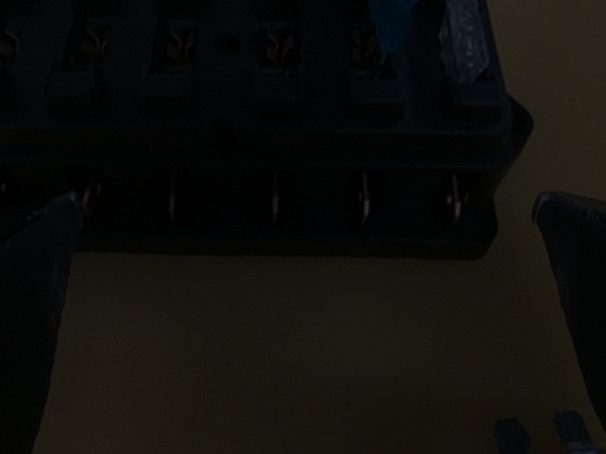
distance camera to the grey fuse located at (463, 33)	106 millimetres
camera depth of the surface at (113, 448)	103 millimetres
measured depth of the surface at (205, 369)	111 millimetres
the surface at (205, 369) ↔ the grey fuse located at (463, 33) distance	67 millimetres
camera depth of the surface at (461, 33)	106 millimetres
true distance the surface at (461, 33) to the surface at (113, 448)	83 millimetres
